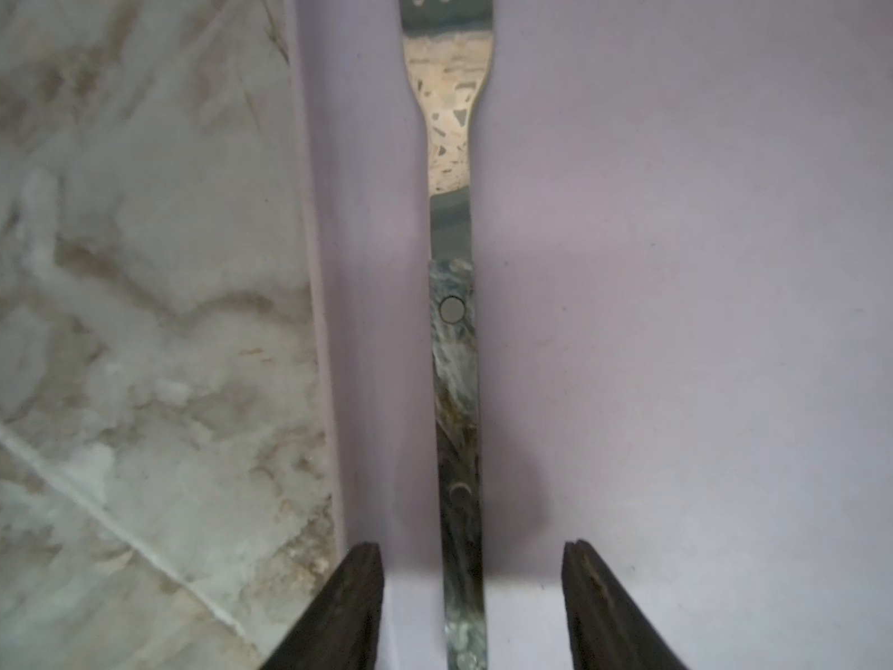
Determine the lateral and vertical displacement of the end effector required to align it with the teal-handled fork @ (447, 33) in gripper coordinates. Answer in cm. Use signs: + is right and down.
-0.8, -11.0

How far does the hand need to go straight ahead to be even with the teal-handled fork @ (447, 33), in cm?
5.4

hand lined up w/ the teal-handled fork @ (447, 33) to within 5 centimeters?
No.

